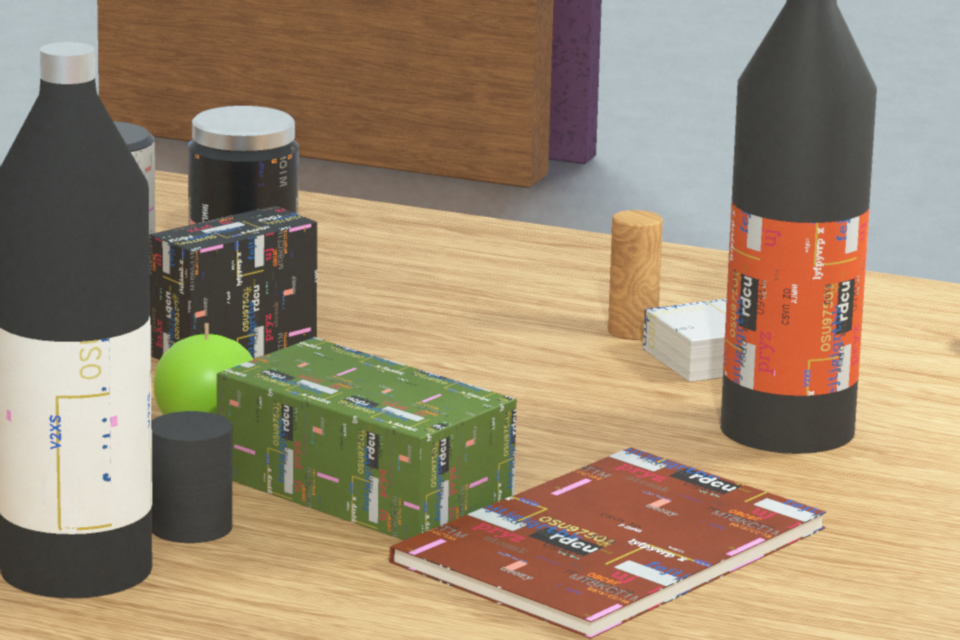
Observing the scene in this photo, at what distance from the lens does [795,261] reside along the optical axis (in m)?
2.112

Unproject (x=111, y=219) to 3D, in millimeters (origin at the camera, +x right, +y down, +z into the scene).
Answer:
(-203, -55, 1849)

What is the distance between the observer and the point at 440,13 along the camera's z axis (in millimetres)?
4830

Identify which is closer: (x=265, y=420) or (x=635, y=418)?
(x=265, y=420)

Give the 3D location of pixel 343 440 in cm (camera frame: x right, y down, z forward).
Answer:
(-8.2, 7.2, 201.6)

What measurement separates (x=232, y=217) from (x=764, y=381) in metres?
0.404

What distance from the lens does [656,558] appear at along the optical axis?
1.960m

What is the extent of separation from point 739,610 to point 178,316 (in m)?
0.519

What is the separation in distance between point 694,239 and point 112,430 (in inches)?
110.83

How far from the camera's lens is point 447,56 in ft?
15.900

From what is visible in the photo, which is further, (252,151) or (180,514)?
(252,151)

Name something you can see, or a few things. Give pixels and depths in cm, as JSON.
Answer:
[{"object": "cylinder", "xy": [634, 271], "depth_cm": 233.8}, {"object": "box", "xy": [235, 281], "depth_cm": 227.1}]

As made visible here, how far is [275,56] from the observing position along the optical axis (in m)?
4.950

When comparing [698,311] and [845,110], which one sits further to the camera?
[698,311]

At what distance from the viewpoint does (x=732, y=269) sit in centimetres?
214.7

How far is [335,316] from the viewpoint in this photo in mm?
2388

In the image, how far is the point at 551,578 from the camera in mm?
1929

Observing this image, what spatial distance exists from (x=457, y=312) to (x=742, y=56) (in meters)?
3.269
